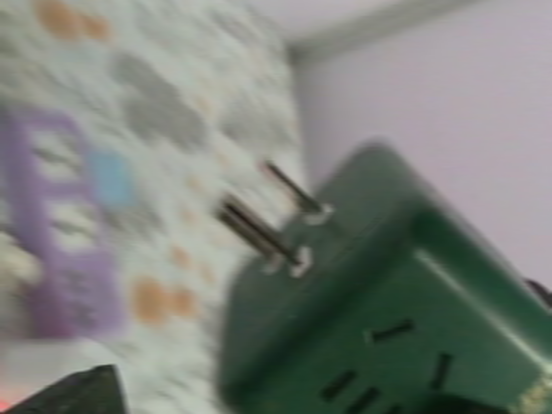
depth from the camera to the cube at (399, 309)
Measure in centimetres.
11.1
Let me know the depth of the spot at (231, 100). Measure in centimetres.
71.5
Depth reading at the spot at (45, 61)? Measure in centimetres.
50.9
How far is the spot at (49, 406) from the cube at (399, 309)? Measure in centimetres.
5.6
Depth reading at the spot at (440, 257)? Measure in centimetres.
10.9
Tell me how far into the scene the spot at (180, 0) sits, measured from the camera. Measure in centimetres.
68.2
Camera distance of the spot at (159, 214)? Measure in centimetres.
57.2
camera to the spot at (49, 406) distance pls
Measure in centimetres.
8.6
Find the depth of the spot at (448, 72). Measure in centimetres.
79.1
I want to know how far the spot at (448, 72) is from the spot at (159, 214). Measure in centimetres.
43.2
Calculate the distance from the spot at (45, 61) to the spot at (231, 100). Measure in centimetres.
24.1
